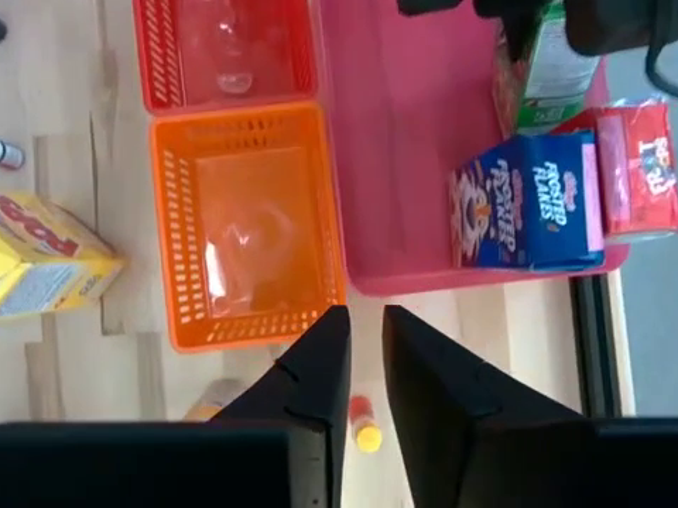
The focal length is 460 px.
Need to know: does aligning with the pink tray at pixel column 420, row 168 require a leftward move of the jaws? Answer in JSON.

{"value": false}

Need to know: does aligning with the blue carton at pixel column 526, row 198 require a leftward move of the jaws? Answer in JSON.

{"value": false}

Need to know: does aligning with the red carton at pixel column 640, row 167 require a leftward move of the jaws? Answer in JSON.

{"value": false}

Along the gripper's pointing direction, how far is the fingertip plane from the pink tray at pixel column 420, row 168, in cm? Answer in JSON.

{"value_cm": 26.3}

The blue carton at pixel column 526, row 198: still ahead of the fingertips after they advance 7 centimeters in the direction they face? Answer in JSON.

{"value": true}

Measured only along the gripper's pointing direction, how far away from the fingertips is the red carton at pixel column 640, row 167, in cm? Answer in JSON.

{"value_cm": 13.8}

